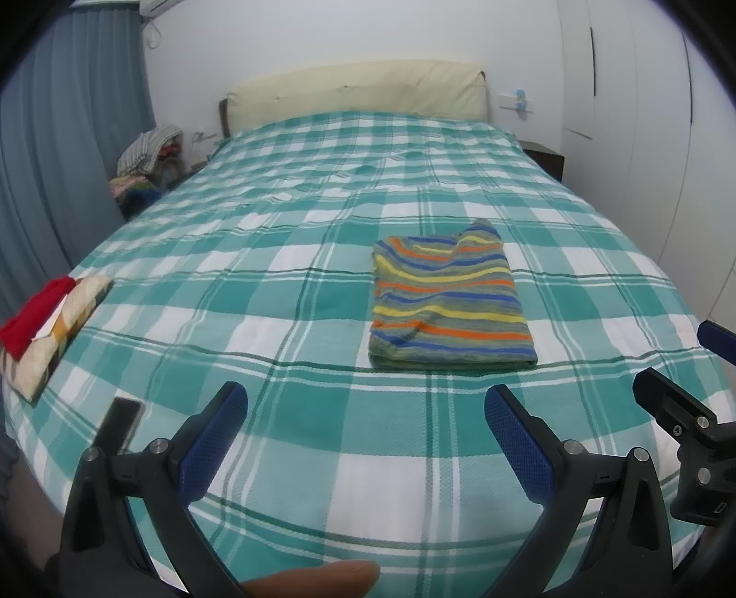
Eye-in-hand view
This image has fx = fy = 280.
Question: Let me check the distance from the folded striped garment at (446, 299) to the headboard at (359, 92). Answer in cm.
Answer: 152.8

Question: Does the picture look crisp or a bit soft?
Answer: A bit soft and hazy.

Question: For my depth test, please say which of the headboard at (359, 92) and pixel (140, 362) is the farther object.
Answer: headboard at (359, 92)

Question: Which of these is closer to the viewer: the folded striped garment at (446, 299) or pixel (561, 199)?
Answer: folded striped garment at (446, 299)

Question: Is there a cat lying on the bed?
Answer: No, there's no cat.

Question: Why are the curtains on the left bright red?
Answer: The curtains on the left are actually a greyish blue, not bright red.

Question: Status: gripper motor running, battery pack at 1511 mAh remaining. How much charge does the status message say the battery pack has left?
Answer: The battery pack has 1511 mAh remaining.

